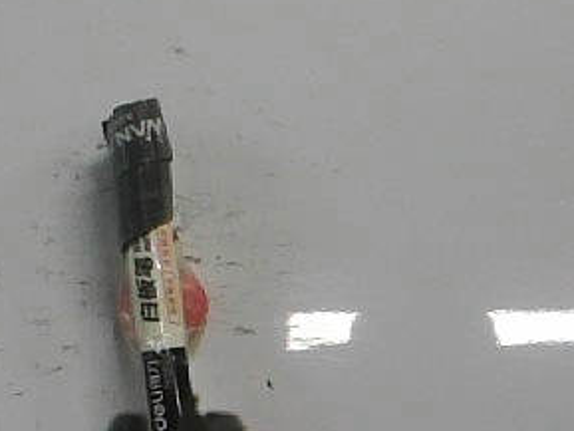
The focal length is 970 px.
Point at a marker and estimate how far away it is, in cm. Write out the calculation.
Position in the image: (136, 136)
Opposite edges: (128, 286), (181, 279)
Size in pixels = √((181 − 128)² + (286 − 279)²) = 53 px
Actual size ≈ 1.7 cm
Distance from the camera = focal length × actual size ÷ size in pixels = 970 × 1.7 ÷ 53 = 31.1 cm
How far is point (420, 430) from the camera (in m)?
0.322
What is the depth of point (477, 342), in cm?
32.4
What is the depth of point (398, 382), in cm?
32.4
